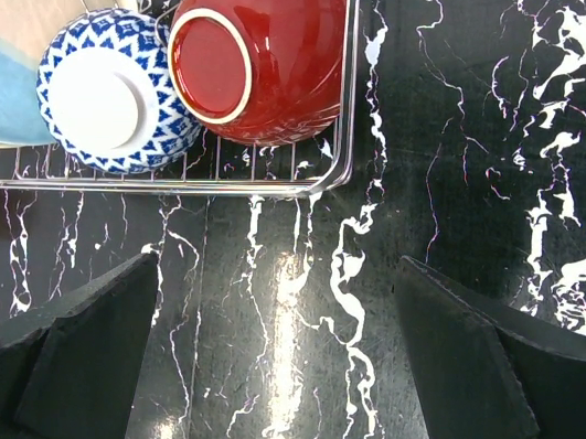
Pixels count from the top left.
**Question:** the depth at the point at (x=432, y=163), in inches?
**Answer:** 11.4

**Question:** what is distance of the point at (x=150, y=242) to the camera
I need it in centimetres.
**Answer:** 36.5

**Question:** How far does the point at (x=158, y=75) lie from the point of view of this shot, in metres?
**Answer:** 0.263

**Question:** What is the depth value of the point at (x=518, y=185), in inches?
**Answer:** 10.7

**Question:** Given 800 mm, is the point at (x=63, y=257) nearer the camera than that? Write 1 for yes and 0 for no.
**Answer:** 1

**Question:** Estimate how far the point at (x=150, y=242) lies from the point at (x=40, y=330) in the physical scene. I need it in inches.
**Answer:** 11.5

